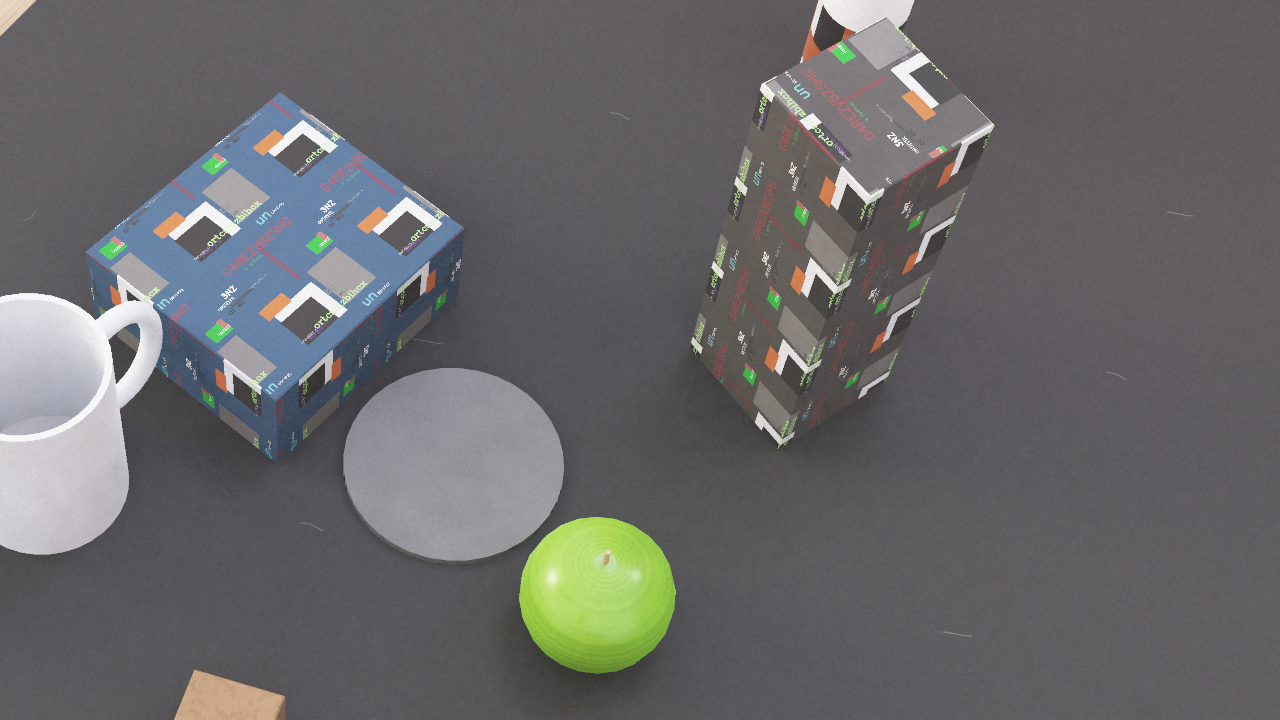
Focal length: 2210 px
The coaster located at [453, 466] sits 105 cm from the camera.
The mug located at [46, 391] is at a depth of 102 cm.
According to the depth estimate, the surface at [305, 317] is 102 cm from the camera.
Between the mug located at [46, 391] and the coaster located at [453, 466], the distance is 19 cm.
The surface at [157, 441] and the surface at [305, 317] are 10 cm apart.
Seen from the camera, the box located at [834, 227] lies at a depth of 94 cm.
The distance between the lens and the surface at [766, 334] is 103 cm.
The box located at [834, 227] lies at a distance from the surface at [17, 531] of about 39 cm.
